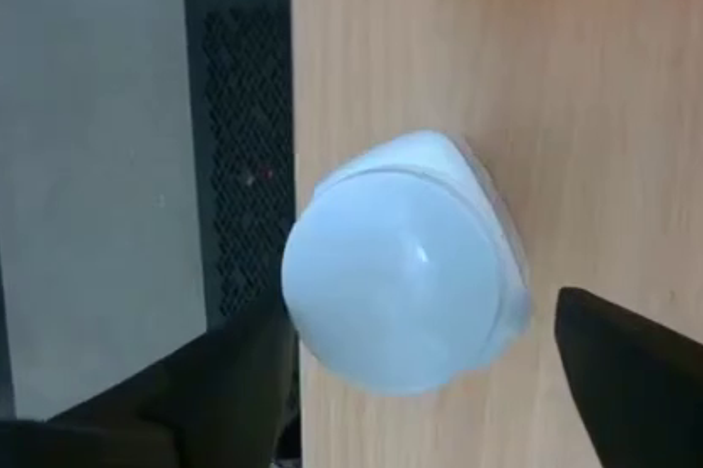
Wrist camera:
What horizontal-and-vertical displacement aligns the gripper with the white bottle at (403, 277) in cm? Move the gripper 0.5cm left and 1.5cm up.
